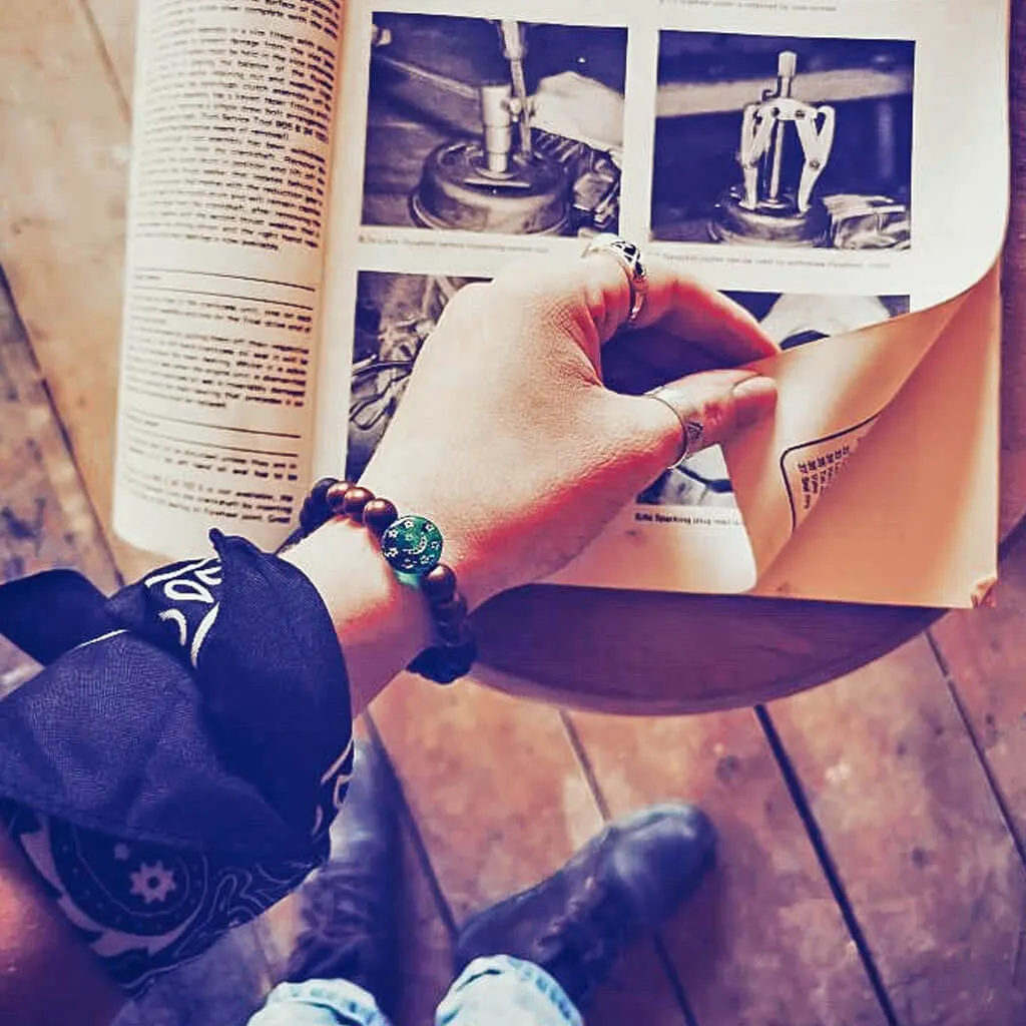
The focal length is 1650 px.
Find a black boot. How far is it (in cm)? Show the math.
Position in the image: (355, 891)
Endpoints: (343, 979), (376, 751)
Span in pixels = sqrt((376 - 343)^2 + (979 - 751)^2) = 230 px
Physical span: about 17.0 cm
Distance from the camera = focal length * physical span / span in pixels = 1650 * 17.0 / 230 = 122.0 cm
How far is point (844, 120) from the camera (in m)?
0.91
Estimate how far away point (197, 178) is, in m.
0.89
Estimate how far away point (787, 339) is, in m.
0.90
